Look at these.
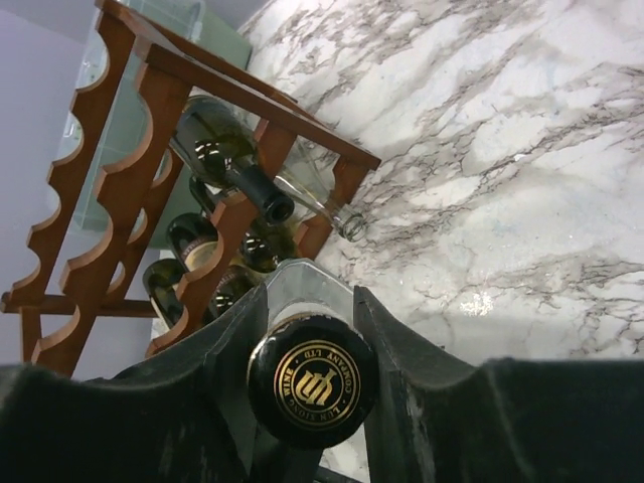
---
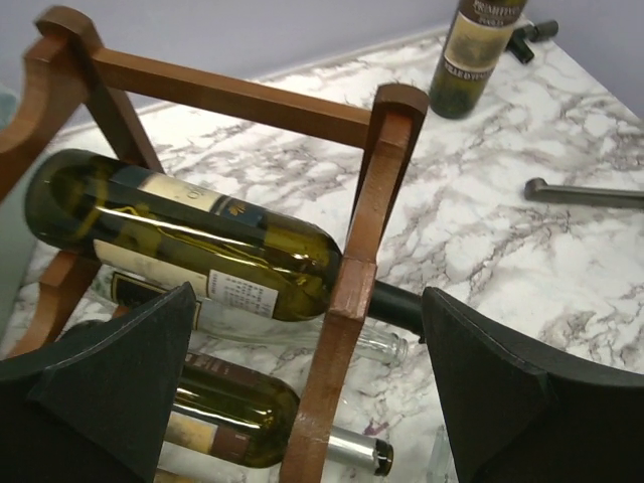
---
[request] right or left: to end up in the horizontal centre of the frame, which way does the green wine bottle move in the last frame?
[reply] left
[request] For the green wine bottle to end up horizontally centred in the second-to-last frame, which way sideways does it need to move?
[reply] right
